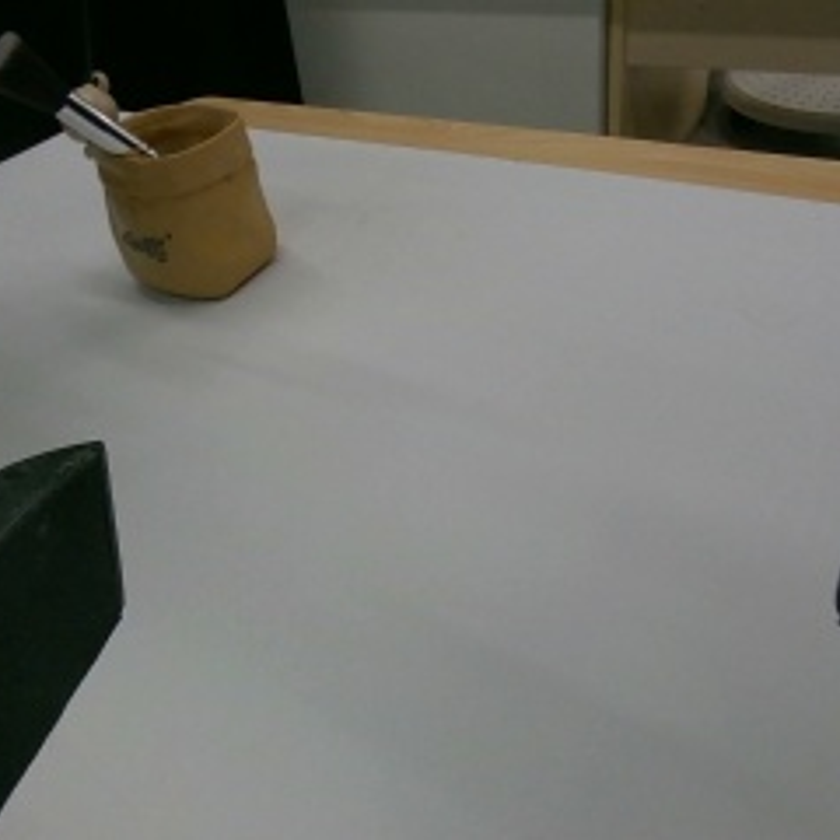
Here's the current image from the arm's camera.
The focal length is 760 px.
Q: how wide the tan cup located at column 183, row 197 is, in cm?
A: 7.5 cm
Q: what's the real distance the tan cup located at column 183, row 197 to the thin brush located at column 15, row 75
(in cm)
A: 8.2 cm
